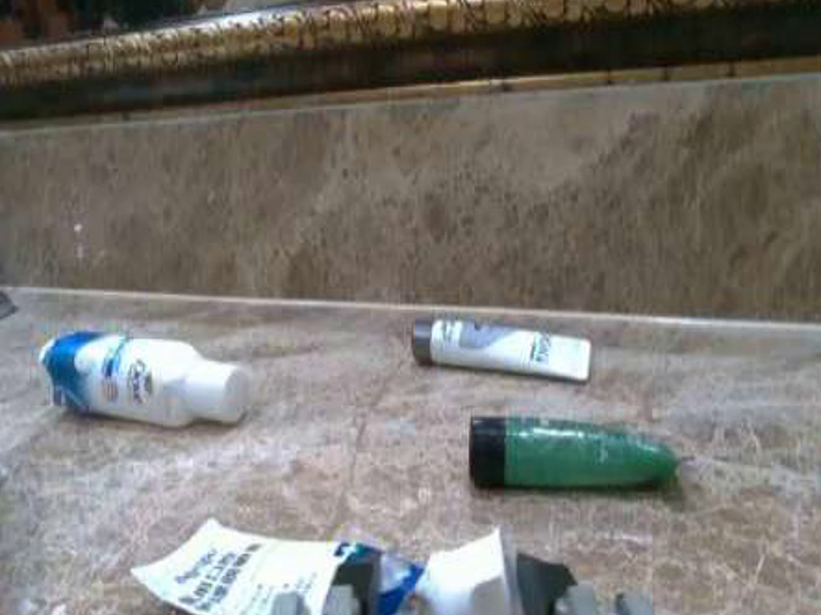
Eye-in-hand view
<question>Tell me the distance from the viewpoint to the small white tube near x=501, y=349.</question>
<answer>38.2 centimeters.</answer>
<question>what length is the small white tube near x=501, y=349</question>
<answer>11.5 centimeters.</answer>
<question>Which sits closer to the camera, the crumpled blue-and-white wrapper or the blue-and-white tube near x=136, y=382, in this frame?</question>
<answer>The crumpled blue-and-white wrapper.</answer>
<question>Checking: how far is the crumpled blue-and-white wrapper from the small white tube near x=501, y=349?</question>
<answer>19.3 centimeters.</answer>
